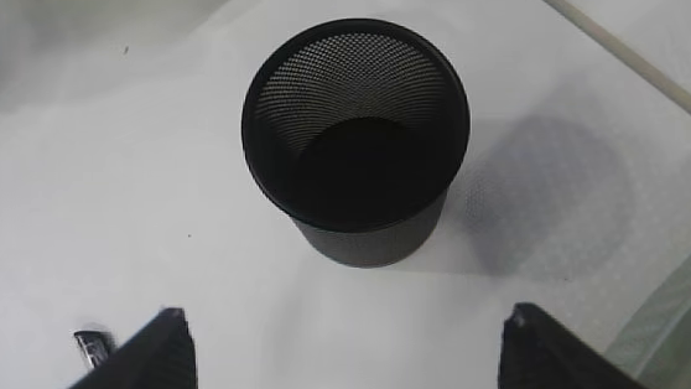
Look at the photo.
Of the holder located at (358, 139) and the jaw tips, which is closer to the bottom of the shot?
The jaw tips
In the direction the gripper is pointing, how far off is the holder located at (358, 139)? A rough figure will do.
8 inches
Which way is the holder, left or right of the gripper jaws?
Right
